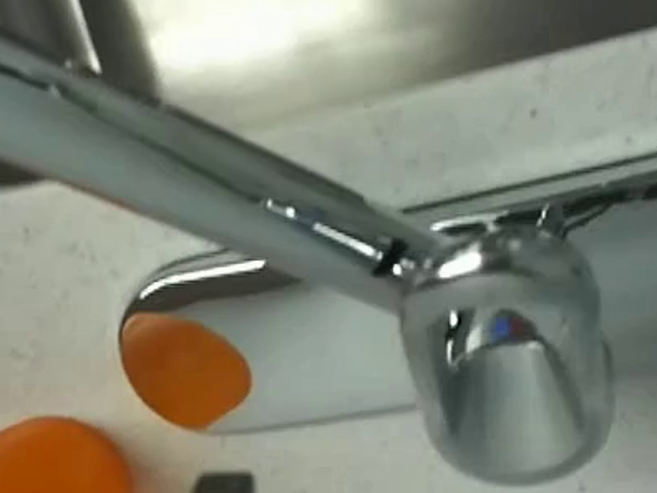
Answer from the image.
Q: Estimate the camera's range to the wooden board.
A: not found
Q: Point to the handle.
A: (515, 400)
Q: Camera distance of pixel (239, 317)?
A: 384 millimeters
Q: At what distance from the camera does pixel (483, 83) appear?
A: 358 millimeters
